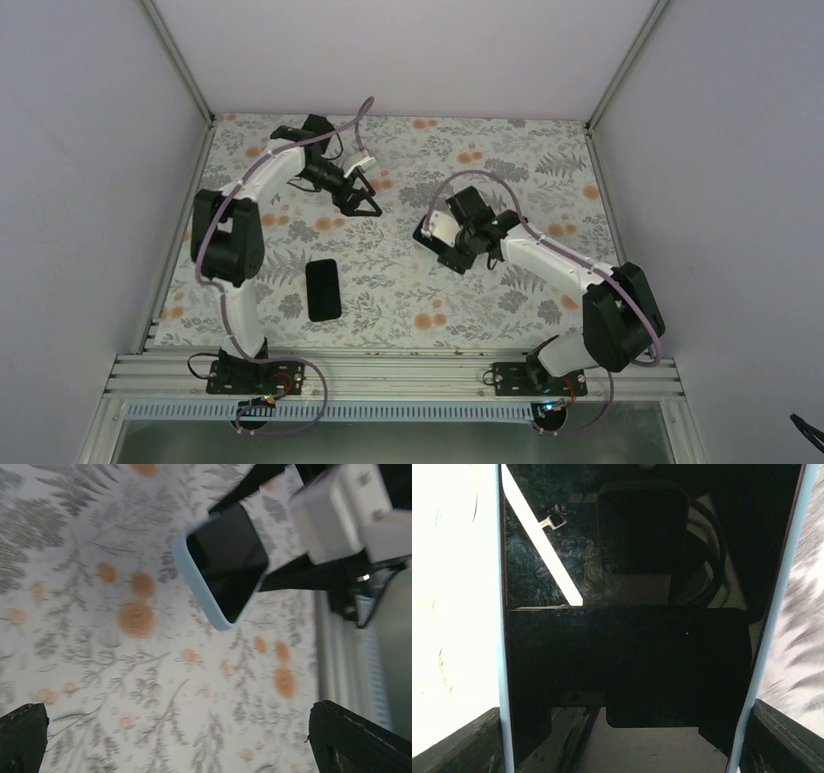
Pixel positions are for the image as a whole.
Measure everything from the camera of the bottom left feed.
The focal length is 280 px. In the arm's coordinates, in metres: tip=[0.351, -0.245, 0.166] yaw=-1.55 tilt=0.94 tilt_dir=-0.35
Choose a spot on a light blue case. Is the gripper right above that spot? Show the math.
Light blue case: pixel (225, 560)
Where the gripper would land: (92, 731)
Gap right in the picture ≈ 0.071 m
Gap up in the picture ≈ 0.121 m
Picture right, in the arm's axes = (cos(yaw), sin(yaw)) = (cos(-1.55), sin(-1.55)) = (0.021, -1.000)
Picture up, in the arm's axes = (-sin(yaw), cos(yaw)) = (1.000, 0.021)
Move = gap right × picture right + gap up × picture up = 0.071 × (0.021, -1.000) + 0.121 × (1.000, 0.021) = (0.122, -0.068) m
Target = tip + move = (0.351, -0.245) + (0.122, -0.068) = (0.473, -0.313) m
Distance to move = √(0.122² + (-0.068)²) = 0.140 m
Lined up (within 0.02 m)? 0.140 ≥ 0.02, so no
